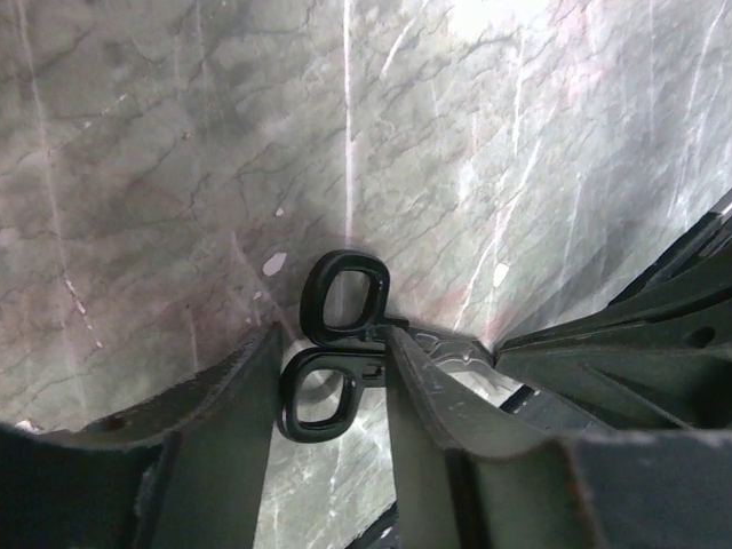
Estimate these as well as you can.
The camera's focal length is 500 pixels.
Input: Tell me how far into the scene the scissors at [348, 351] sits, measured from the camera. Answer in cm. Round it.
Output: about 16cm
